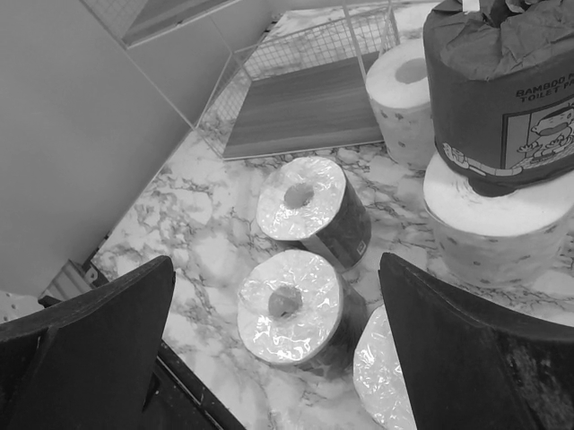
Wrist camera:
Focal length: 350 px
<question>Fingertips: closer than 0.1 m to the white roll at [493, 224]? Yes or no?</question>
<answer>No.</answer>
